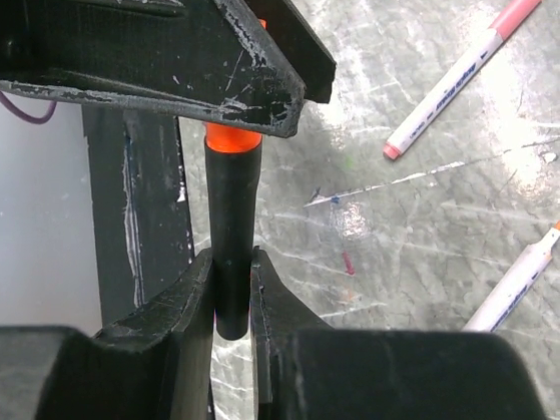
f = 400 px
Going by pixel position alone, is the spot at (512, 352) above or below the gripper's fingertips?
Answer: The spot at (512, 352) appears below the gripper's fingertips in the frame.
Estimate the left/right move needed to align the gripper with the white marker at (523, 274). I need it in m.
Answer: Probably 0.157 metres right.
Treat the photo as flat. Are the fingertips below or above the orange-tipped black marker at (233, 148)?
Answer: The fingertips appear below the orange-tipped black marker at (233, 148) in the photo.
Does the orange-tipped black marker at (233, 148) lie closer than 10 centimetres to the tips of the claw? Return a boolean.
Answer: true
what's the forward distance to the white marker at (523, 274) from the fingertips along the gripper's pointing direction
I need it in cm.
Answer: Around 3.0 centimetres forward.
